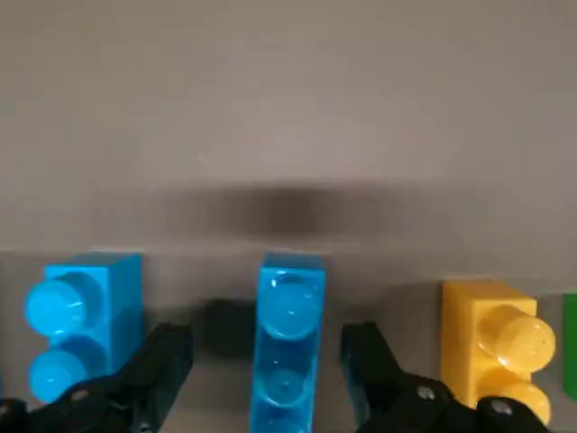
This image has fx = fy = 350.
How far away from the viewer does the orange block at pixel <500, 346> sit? 15.4 centimeters.
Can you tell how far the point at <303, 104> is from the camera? 19.5 centimeters.
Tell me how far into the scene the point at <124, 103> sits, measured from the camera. 19.6 centimeters.
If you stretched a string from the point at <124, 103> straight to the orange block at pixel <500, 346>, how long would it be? 22.7 centimeters.
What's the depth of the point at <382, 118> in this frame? 19.5 centimeters.
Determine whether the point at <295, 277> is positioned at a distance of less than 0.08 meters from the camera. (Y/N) N.
